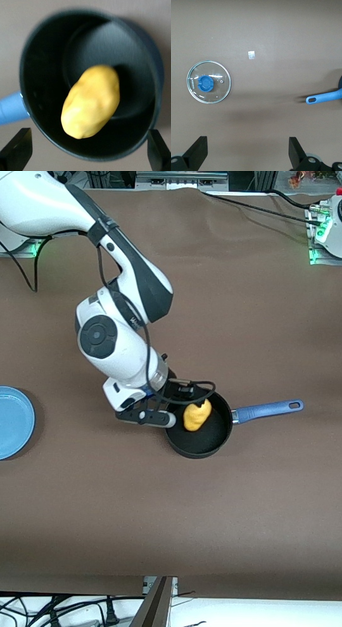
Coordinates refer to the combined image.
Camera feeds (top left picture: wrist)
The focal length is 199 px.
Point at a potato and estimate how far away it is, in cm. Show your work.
Location: (91, 102)
Opposite edges: (71, 136), (112, 67)
Size in the image = sqrt((112 - 71)**2 + (136 - 67)**2) = 80 px
Physical size ~ 8.9 cm
Distance = focal length * physical size / size in the image = 199 * 8.9 / 80 = 22.1 cm
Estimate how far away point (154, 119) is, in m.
0.218
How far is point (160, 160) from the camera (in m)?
0.114
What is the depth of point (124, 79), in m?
0.272
